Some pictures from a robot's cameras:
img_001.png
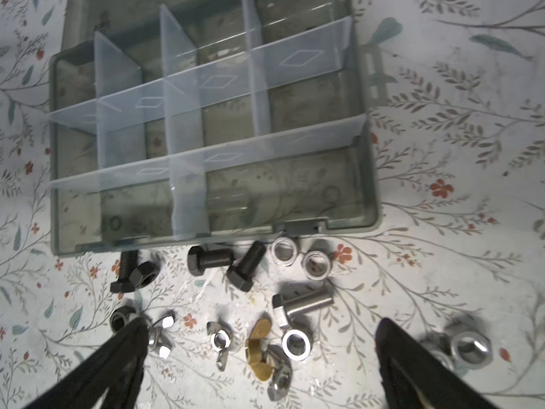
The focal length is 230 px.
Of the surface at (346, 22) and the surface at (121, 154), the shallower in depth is the surface at (346, 22).
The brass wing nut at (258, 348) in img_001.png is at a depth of 203 millimetres.
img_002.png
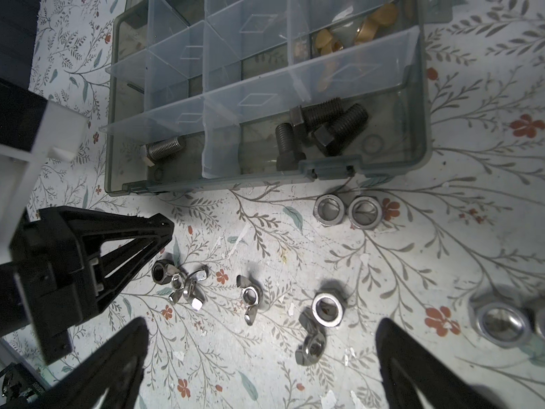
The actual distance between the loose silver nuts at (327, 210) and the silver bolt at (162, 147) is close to 195 millimetres.
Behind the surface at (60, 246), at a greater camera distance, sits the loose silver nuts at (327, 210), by 60 millimetres.
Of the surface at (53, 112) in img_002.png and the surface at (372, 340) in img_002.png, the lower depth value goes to the surface at (53, 112) in img_002.png.
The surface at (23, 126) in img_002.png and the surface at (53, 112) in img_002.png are 15 millimetres apart.
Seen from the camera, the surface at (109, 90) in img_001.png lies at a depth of 211 millimetres.
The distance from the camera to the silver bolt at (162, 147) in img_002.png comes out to 256 millimetres.
